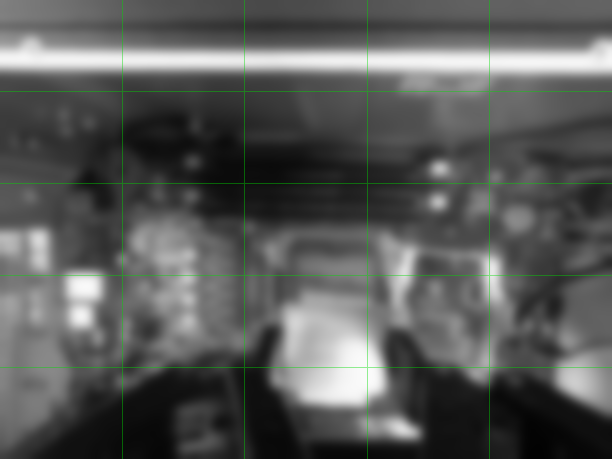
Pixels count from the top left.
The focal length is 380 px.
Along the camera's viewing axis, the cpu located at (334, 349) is 14.2 centimeters out.
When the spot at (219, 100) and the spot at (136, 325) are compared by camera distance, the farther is the spot at (136, 325).
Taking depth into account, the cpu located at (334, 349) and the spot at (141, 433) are 7.5 centimeters apart.
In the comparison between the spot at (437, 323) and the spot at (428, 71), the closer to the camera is the spot at (428, 71).
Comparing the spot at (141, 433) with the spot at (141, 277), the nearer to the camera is the spot at (141, 433).
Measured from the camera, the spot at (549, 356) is 22.4 centimeters away.
